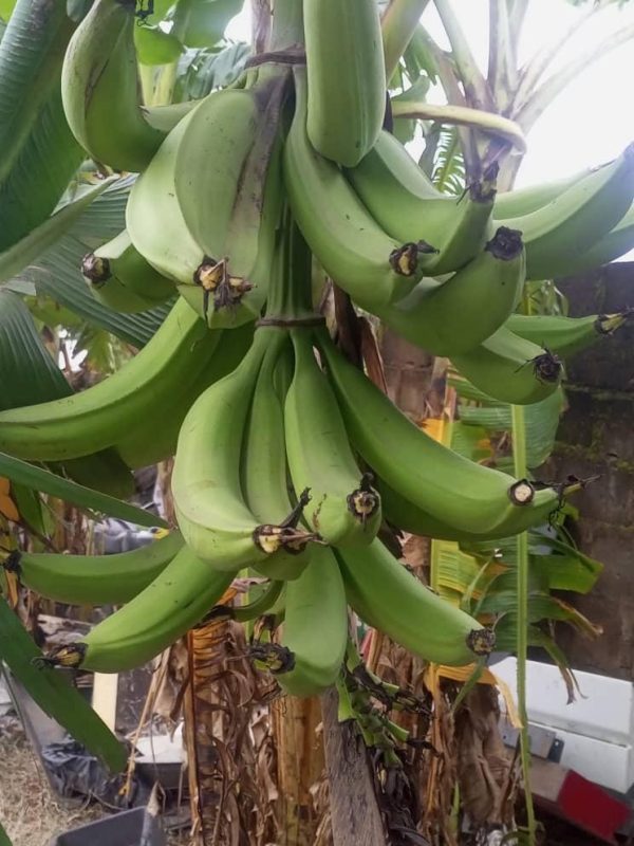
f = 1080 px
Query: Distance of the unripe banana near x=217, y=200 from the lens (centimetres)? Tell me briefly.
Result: Its depth is about 74.8 centimeters.
